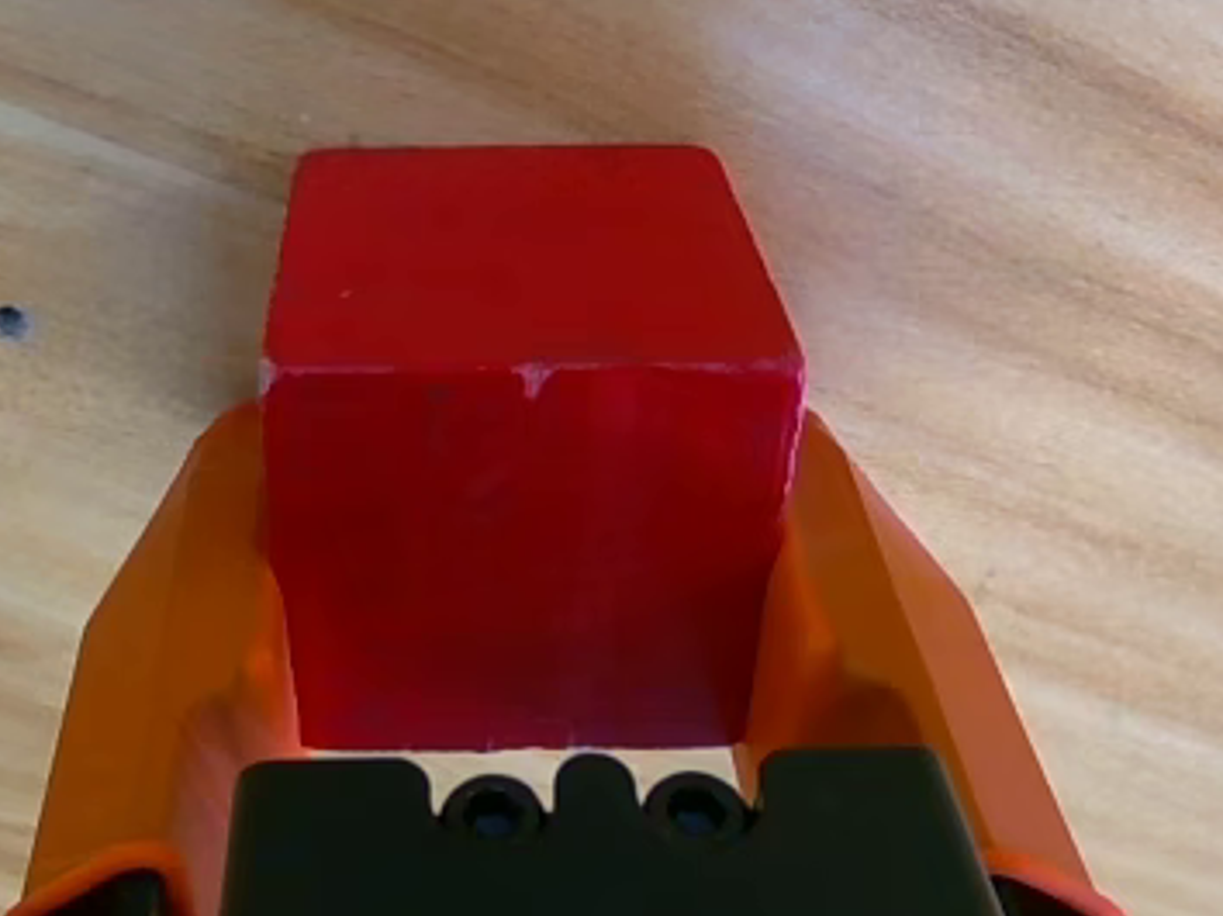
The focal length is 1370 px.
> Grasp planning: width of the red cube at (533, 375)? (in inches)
1.6 in.
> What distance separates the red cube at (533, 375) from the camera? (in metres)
0.100 m.
